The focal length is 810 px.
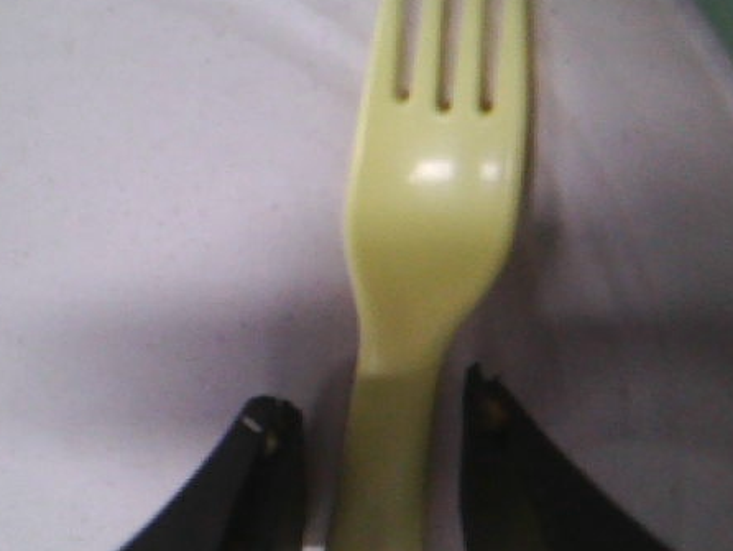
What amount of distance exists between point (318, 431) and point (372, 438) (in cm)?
1.5

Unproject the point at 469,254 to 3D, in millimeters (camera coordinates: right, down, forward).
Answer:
(15, -3, 115)

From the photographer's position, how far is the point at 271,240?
129mm

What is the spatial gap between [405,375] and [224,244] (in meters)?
0.04

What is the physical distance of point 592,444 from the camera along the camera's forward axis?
0.12 metres

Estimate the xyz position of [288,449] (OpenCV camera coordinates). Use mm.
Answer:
(-10, 21, 100)

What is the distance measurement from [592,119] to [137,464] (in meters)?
0.09

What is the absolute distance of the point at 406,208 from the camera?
0.377ft

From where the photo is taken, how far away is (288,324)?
131mm

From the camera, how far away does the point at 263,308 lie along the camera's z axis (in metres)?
0.13

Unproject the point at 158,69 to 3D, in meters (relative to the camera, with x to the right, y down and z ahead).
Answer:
(-0.033, -0.032, 0.126)

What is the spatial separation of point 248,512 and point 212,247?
0.183ft

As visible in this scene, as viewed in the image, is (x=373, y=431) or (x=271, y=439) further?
(x=373, y=431)

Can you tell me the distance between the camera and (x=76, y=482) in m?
0.14

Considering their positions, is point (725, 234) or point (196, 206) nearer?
point (725, 234)

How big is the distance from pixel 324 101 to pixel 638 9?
47 millimetres

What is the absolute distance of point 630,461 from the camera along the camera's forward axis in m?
0.12

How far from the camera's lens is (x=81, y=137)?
0.426 ft

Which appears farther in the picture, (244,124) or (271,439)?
(244,124)

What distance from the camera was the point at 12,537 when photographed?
14.5cm

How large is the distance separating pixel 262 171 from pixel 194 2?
2.8cm
